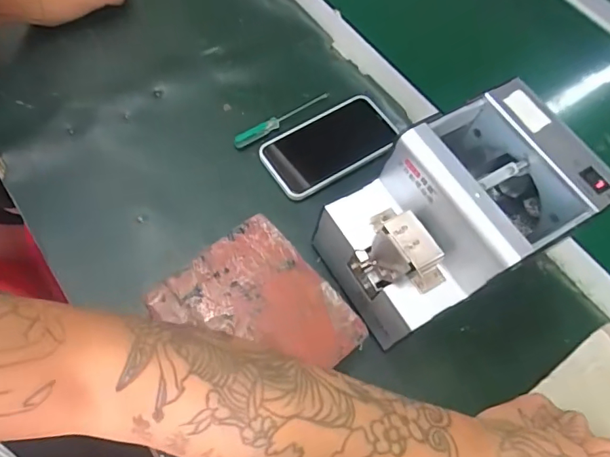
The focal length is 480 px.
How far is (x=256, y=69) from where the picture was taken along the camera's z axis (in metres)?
0.570

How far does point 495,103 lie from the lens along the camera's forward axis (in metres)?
0.398

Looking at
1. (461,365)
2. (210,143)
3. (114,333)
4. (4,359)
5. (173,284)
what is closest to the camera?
(4,359)

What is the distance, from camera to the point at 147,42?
55.2 cm

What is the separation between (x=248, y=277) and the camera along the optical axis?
418 mm

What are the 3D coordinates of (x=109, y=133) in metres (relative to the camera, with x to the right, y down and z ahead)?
(-0.211, -0.103, 0.508)

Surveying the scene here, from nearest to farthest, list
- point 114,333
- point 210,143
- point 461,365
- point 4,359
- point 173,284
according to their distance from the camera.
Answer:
point 4,359 → point 114,333 → point 173,284 → point 461,365 → point 210,143

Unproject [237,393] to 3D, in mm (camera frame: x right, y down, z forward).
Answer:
(-40, 98, 286)

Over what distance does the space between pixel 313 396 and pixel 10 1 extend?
19.60 inches

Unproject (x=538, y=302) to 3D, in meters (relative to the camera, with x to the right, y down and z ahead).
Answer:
(0.223, 0.071, 0.484)

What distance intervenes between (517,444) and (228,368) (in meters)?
0.192

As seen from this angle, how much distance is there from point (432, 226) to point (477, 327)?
0.125m

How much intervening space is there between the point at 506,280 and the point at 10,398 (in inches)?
16.81

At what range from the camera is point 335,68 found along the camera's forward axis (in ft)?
1.888

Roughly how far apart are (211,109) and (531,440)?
430 mm

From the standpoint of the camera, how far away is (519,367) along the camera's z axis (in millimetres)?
453

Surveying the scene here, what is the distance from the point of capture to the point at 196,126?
0.531 m

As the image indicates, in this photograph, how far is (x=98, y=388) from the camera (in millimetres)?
271

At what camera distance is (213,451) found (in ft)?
0.948

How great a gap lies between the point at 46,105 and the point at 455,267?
0.453 metres

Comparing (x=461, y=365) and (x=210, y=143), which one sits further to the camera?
(x=210, y=143)

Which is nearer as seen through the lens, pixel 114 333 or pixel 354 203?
pixel 114 333

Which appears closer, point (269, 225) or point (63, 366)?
point (63, 366)
